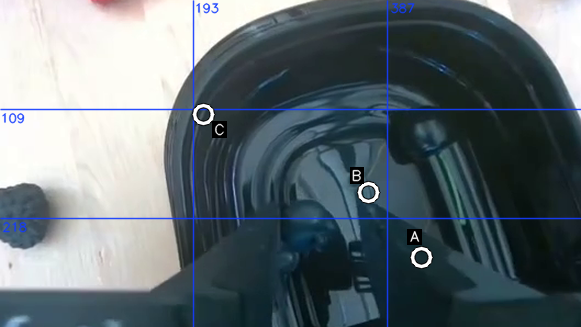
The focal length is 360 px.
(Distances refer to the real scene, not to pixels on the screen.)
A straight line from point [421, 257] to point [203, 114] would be nine centimetres long.
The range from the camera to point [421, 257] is seven centimetres.
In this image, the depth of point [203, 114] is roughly thirteen centimetres.
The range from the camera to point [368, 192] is sixteen centimetres.
